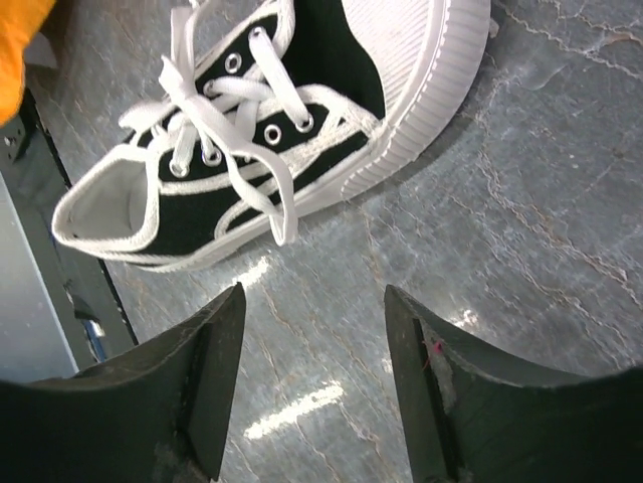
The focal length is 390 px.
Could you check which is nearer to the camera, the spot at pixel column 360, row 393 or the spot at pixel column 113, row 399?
The spot at pixel column 113, row 399
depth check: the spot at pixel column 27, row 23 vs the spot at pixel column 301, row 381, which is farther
The spot at pixel column 27, row 23
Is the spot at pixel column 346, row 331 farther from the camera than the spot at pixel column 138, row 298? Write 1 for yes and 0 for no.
0
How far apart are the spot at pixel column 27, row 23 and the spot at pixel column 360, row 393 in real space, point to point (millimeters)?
389 mm
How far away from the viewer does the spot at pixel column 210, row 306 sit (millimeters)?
123 mm
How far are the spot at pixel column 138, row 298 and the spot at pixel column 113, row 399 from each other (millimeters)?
318 mm
